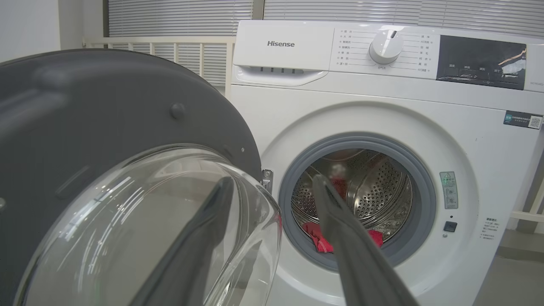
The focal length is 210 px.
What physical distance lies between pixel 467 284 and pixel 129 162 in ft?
2.202

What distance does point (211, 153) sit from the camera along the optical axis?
25.2 cm

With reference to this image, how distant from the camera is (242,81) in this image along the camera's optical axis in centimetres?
44.5

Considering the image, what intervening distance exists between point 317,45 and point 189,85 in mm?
298

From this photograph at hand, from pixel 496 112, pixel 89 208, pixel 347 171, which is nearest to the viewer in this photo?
pixel 89 208

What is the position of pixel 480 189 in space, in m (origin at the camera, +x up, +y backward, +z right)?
(-0.050, -0.390, 0.410)

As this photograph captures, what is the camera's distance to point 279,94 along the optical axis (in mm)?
436

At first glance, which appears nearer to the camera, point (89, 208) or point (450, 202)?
point (89, 208)

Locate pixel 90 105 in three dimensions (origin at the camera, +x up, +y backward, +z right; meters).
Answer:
(0.045, -0.150, -0.139)

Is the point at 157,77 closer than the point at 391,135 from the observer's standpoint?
Yes

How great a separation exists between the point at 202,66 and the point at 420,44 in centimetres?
122.5

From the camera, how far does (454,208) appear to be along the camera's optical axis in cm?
42.6

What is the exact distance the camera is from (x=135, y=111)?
179 millimetres

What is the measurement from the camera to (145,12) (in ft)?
4.465

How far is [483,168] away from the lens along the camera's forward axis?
0.381m

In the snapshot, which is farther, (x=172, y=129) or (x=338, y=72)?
(x=338, y=72)

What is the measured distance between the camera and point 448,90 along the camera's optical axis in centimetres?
36.8

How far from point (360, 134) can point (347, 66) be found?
13.8 centimetres

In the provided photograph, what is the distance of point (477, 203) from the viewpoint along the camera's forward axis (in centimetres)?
40.0

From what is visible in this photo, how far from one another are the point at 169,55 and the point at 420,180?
150.9 cm

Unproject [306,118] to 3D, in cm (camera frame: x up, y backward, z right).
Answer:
(9.8, -44.3, 7.2)

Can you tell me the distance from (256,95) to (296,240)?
36.1 cm

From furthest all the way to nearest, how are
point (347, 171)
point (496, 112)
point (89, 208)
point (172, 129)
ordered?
point (347, 171) > point (496, 112) > point (172, 129) > point (89, 208)
